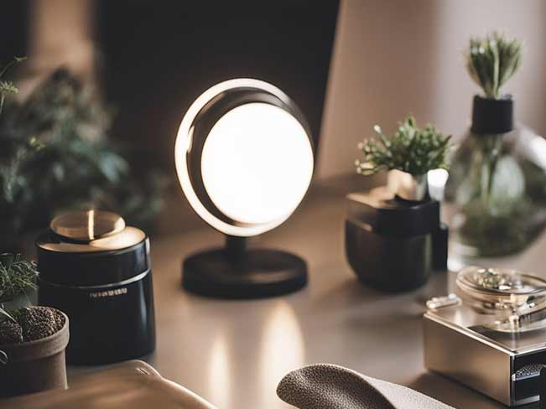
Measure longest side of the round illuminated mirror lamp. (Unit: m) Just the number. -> 0.153
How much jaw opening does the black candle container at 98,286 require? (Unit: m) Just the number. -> 0.072
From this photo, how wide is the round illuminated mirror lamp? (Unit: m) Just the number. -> 0.088
